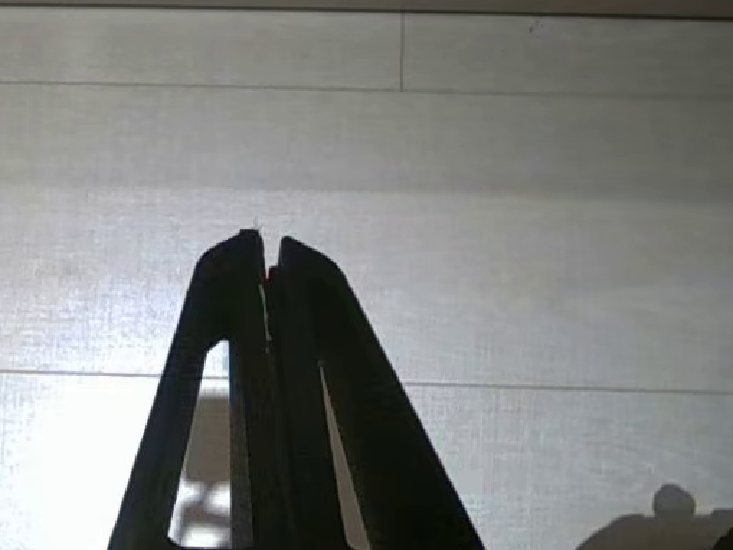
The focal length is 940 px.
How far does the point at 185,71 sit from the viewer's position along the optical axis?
0.628 m

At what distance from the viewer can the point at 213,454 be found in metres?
0.604

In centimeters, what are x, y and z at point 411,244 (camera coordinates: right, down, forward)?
(2.6, -2.0, 63.6)

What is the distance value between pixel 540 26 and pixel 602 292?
18.4cm

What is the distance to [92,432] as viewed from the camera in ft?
1.913

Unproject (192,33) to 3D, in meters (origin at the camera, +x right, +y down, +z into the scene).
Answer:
(-0.119, -0.164, 0.633)

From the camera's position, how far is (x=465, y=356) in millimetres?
631

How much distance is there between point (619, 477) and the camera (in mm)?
636

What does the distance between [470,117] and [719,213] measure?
0.174m

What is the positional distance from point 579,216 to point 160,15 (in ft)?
1.018

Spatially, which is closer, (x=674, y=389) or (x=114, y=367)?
(x=114, y=367)

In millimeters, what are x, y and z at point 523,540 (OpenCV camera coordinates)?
(96, 169, 619)

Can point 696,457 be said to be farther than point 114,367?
Yes

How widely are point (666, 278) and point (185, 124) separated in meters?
0.331

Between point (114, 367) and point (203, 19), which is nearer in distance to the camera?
point (114, 367)

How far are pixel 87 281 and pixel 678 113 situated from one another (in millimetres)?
409

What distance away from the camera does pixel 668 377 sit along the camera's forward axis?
651mm

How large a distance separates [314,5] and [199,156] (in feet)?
0.417

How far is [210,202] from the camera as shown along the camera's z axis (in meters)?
0.618

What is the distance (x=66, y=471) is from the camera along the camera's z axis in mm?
576

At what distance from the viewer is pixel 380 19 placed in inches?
25.83
